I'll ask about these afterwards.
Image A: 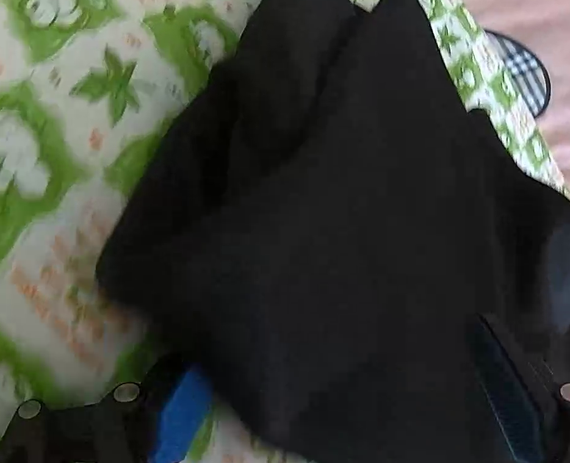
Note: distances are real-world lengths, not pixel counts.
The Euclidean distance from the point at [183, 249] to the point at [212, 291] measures 13 mm.
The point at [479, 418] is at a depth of 152 mm.
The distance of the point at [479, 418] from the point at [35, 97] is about 224 mm.
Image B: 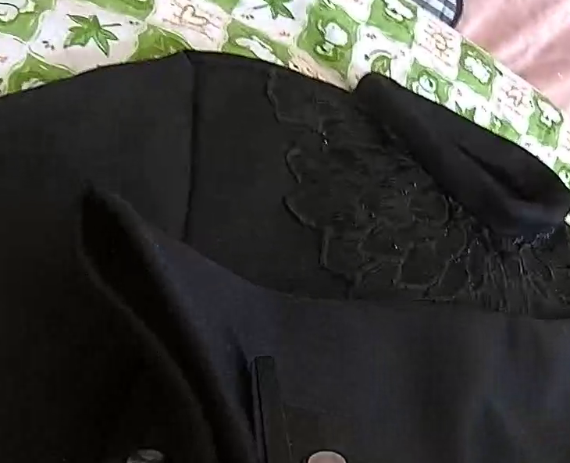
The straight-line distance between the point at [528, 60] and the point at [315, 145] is 255 mm.
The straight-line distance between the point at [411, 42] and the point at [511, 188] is 119 mm.
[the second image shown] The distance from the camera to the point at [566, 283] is 292 mm.
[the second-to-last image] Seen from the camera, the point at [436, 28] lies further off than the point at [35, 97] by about 190 mm.
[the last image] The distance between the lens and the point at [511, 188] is 271 mm.
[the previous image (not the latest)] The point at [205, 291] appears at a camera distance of 93 mm.
